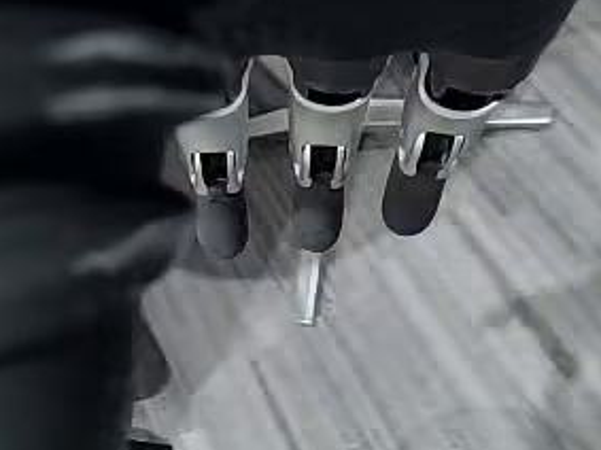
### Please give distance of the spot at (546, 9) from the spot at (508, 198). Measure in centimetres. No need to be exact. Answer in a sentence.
From the spot at (546, 9) to the spot at (508, 198) it is 63 cm.

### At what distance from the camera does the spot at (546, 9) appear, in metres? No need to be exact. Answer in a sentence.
The spot at (546, 9) has a depth from the camera of 0.09 m.

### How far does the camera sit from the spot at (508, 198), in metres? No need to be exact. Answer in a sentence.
In camera coordinates, the spot at (508, 198) has a depth of 0.68 m.

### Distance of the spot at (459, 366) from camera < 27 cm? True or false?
false

